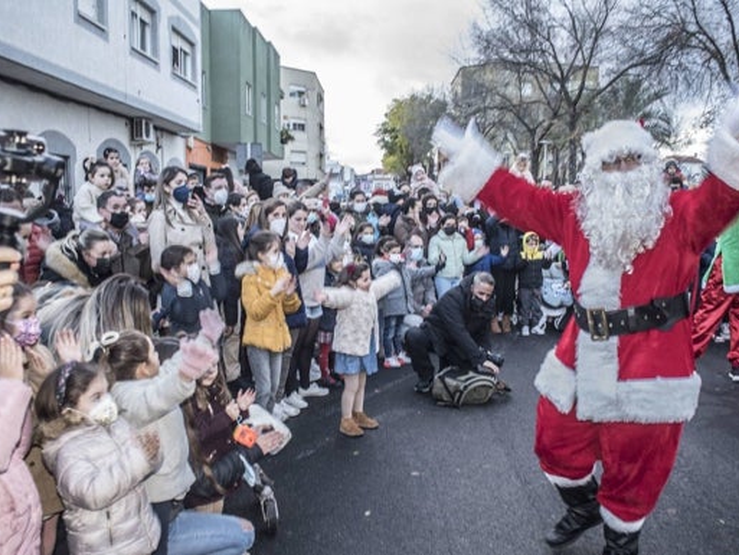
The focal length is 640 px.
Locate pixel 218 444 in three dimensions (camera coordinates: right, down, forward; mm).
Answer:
(-764, 844, 3267)

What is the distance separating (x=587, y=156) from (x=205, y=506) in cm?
267

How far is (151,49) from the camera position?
14.4 m

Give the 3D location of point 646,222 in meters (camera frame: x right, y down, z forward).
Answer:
(1.28, -0.25, 2.97)

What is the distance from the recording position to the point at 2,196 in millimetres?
1370

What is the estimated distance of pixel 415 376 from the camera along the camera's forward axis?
7.07 meters

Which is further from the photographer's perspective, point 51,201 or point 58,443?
point 58,443

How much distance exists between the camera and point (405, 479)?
4325mm

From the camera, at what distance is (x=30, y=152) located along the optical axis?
1.37m

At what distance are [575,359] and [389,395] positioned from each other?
11.2 feet

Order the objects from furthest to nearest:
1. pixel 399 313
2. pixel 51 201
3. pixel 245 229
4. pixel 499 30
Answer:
pixel 499 30 > pixel 399 313 > pixel 245 229 > pixel 51 201

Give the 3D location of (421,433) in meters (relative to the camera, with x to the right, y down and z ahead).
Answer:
(0.42, 1.26, 5.23)

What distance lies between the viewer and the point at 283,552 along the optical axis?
11.2 feet

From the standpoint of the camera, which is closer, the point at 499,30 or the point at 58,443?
the point at 58,443

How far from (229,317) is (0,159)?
440cm

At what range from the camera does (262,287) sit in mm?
5067

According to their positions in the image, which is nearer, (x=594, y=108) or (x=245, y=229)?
(x=245, y=229)

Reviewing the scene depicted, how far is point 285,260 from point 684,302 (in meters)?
3.47

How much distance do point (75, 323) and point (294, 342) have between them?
2.81 meters

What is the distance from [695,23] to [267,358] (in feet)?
50.5

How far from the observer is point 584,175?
328 cm

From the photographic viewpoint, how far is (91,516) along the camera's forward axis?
8.06 feet

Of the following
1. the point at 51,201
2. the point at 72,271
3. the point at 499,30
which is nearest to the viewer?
the point at 51,201
